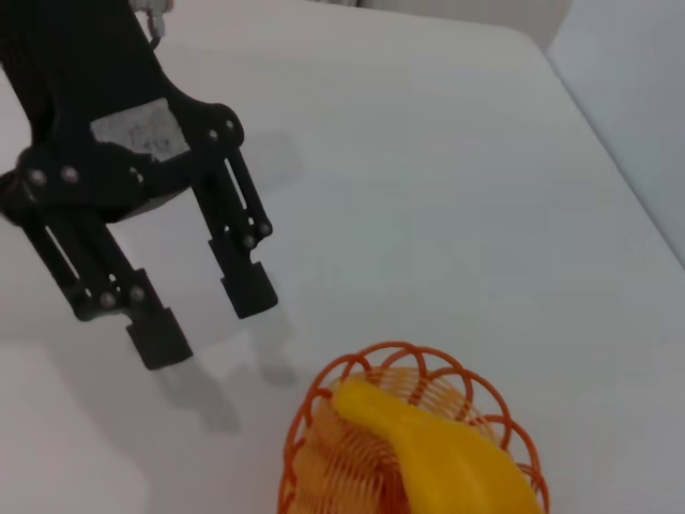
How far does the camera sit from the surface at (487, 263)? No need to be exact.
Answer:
It's about 45cm away.
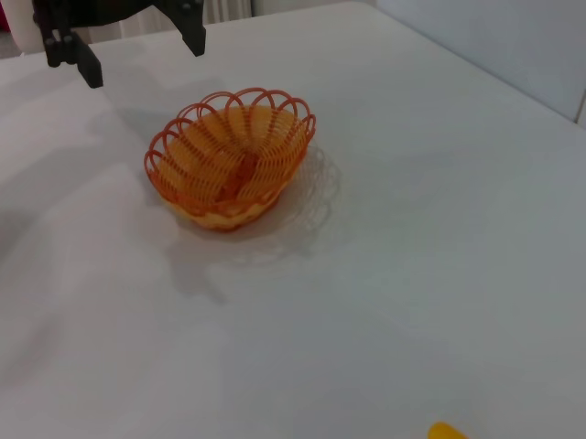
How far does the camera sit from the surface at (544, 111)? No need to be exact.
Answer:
It's about 57cm away.
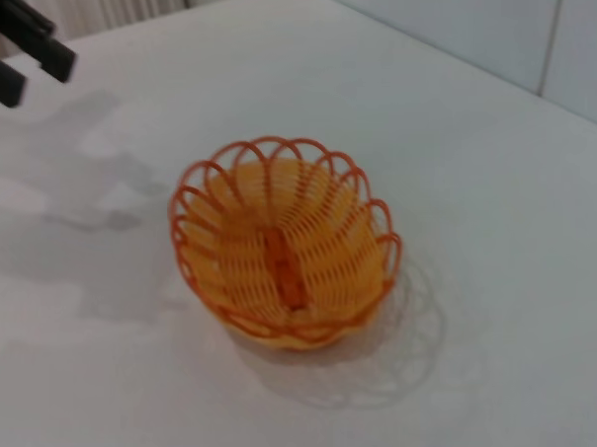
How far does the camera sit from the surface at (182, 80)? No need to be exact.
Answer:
It's about 61cm away.
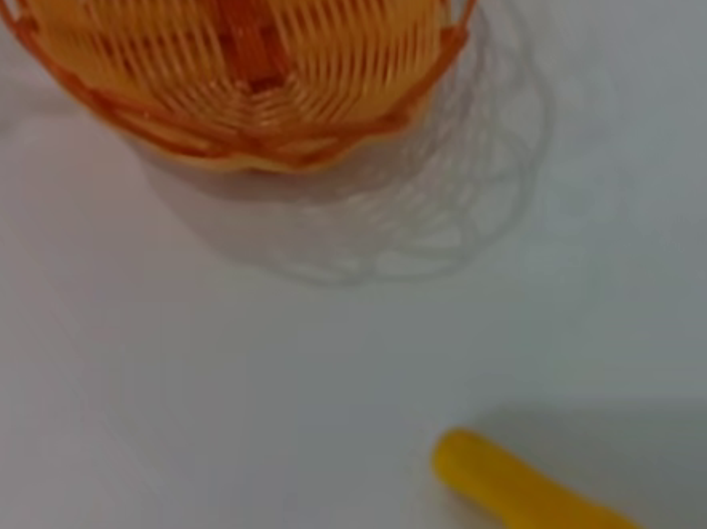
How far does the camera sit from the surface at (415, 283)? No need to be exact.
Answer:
It's about 25cm away.
